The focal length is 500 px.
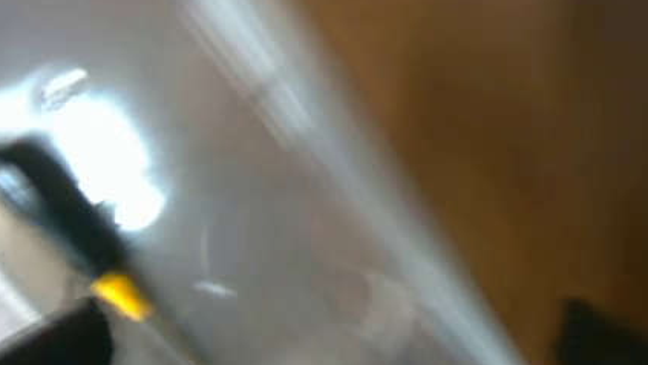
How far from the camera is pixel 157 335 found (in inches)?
10.38

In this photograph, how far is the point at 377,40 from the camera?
25.8cm

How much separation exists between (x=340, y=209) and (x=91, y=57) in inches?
5.74

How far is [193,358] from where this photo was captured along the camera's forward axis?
0.268 m

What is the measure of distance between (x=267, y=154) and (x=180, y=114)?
0.157ft

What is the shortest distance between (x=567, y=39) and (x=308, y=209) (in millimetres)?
172

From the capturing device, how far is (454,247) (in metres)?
0.280

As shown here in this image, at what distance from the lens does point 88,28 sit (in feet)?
0.779

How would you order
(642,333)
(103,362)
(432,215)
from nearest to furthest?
(103,362)
(432,215)
(642,333)

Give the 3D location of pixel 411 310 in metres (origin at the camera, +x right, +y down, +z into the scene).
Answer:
(0.049, 0.071, 0.281)

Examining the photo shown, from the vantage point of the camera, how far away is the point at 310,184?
0.262 meters

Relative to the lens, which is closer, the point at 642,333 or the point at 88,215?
the point at 88,215

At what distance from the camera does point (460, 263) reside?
28.2 cm

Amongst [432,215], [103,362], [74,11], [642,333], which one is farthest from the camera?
[642,333]

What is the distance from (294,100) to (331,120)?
0.022m

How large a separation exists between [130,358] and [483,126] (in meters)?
0.225

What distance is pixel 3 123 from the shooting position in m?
0.239

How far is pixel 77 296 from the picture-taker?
0.257 metres

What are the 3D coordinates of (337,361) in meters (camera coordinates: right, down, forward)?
(0.008, 0.098, 0.279)

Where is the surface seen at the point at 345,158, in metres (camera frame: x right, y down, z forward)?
(0.011, -0.013, 0.263)

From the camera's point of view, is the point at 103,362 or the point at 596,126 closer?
the point at 103,362

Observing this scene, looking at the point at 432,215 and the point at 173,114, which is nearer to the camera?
the point at 173,114

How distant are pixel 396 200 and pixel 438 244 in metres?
0.036
